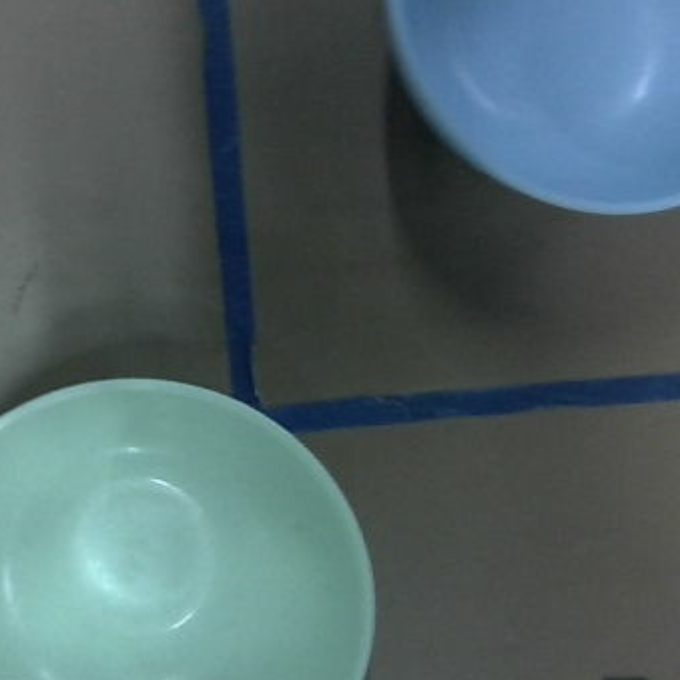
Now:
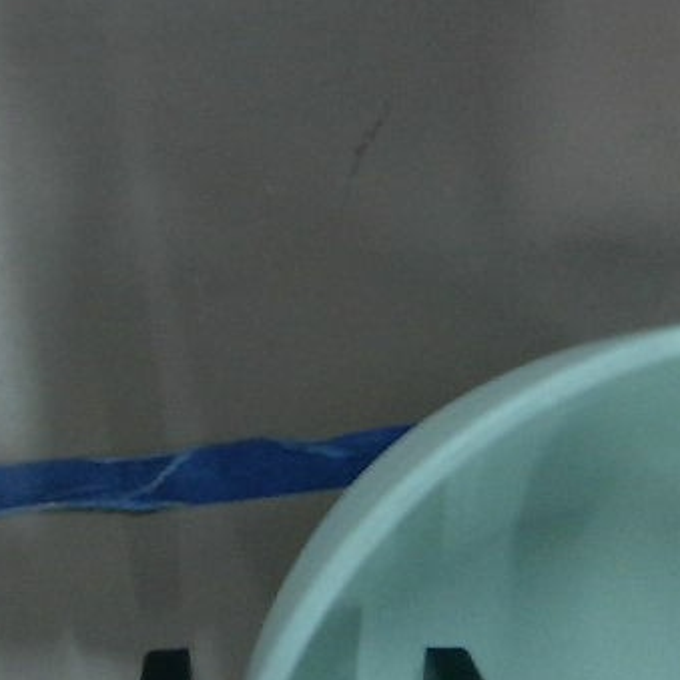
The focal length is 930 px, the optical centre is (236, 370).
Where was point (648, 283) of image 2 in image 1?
[181, 359]
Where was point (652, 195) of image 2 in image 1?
[181, 313]
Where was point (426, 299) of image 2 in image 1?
[59, 364]
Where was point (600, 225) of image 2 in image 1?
[153, 328]
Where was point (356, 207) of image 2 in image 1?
[20, 316]
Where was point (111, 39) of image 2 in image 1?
out of view
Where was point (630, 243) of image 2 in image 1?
[170, 338]
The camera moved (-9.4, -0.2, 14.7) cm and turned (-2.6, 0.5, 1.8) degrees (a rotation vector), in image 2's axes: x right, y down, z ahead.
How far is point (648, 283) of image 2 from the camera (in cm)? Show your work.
Same point in image 1: (181, 359)
Lens distortion: small
Without the rotation = (181, 359) rotated by (2.6, -0.5, -1.8) degrees = (172, 319)
Parallax in x = 172 − 648 = -476 px
Pixels from centre = 172 − 236 = -64 px
Depth = (focal length × move right − pixels from centre × move ahead) ÷ parallax = (930 × (-9.4) − (-64) × 14.7) ÷ (-476) = (-8742 − (-940.8)) ÷ (-476) = -7801.2 ÷ (-476) = 16.4 cm
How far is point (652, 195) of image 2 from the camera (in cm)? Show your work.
Same point in image 1: (181, 313)
Lens distortion: small
Without the rotation = (181, 313) rotated by (2.6, -0.5, -1.8) degrees = (170, 272)
Parallax in x = 170 − 652 = -482 px
Pixels from centre = 170 − 236 = -66 px
Depth = (focal length × move right − pixels from centre × move ahead) ÷ parallax = (930 × (-9.4) − (-66) × 14.7) ÷ (-482) = (-8742 − (-970.2)) ÷ (-482) = -7771.8 ÷ (-482) = 16.1 cm
